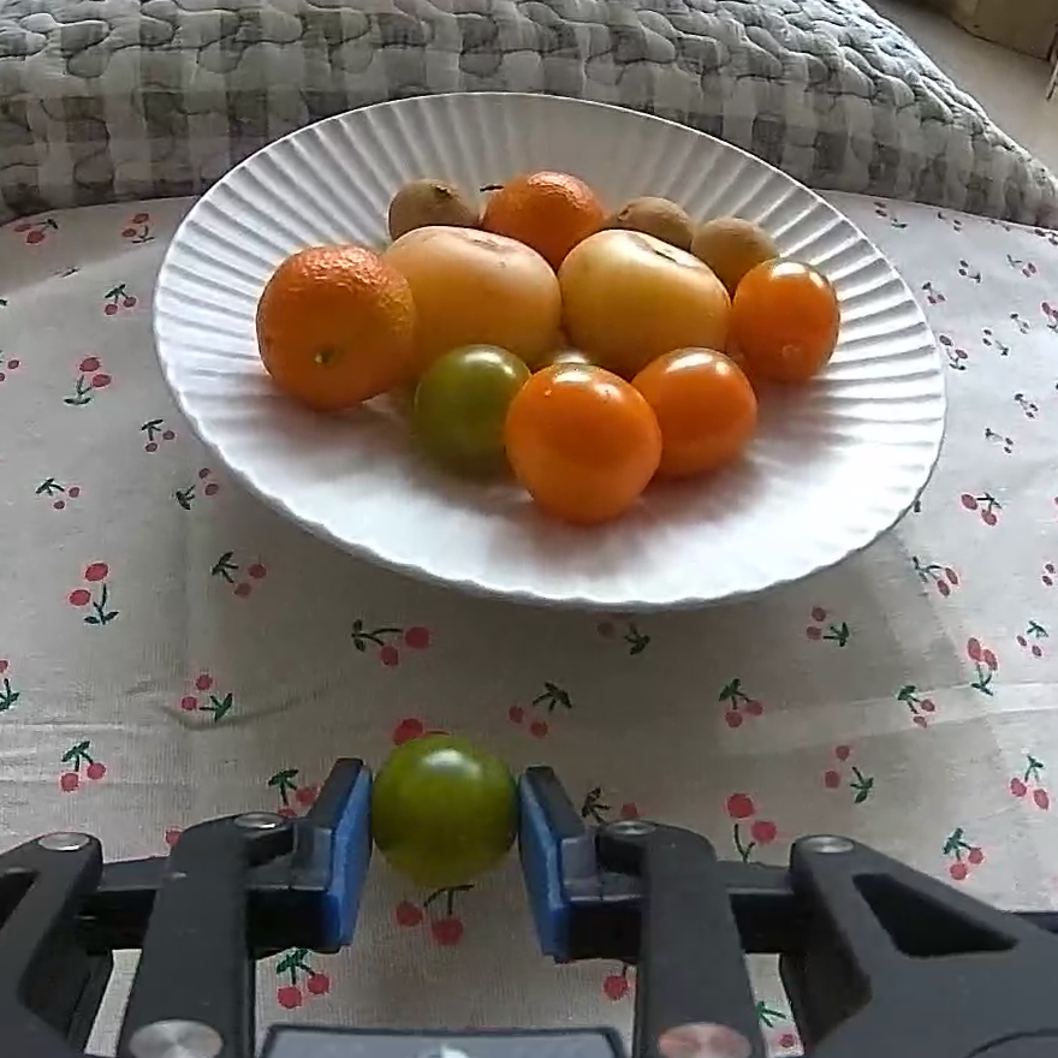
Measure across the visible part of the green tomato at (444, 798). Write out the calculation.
Physical size ≈ 2.7 cm
Endpoints: (444, 733), (444, 890)
Size in the image = 890 − 733 = 157 px
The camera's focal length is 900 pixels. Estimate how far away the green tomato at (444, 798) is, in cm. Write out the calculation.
Distance = focal length × physical size / size in the image = 900 × 2.7 / 157 = 15.5 cm
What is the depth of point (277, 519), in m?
0.226
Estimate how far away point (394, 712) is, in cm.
20.0
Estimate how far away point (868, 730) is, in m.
0.199
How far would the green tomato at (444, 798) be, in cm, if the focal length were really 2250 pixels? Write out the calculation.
Distance = focal length × physical size / size in the image = 2250 × 2.7 / 157 = 38.7 cm
